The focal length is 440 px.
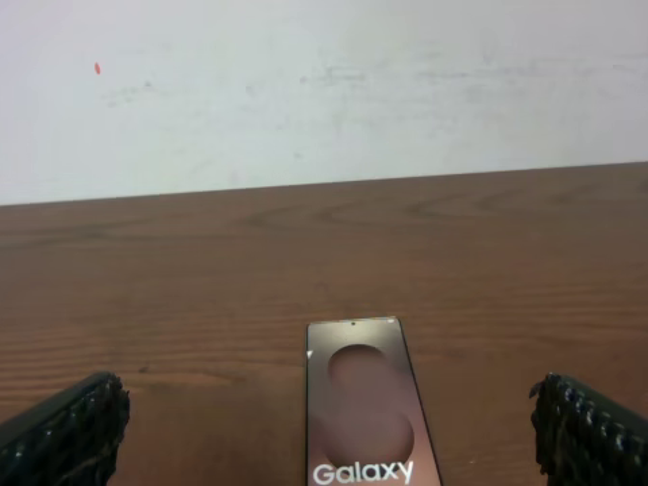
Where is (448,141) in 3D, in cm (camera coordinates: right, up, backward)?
(17.7, 14.4, -61.5)

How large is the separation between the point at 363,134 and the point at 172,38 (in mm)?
262

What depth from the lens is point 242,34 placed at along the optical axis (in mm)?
520

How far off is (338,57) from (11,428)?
1.787 ft

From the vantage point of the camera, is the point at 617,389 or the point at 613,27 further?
the point at 613,27

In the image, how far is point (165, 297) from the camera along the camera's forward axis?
0.41 m

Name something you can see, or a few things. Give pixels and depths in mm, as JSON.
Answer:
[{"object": "pale wall", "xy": [332, 81], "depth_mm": 558}]

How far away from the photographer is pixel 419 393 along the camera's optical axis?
0.986 ft

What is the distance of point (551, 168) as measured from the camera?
0.65 metres

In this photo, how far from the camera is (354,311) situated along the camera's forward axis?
1.250 ft

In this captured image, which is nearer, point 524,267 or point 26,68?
point 524,267

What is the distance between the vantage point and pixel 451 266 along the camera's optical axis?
0.44m

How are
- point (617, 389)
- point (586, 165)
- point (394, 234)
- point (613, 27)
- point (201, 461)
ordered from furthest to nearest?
point (586, 165), point (613, 27), point (394, 234), point (617, 389), point (201, 461)

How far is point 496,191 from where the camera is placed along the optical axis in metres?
0.59

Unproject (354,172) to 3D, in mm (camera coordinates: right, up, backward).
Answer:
(44, 100, -622)

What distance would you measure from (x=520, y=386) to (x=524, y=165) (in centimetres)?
43.9

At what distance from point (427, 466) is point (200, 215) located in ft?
1.32

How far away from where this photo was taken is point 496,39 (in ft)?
1.82
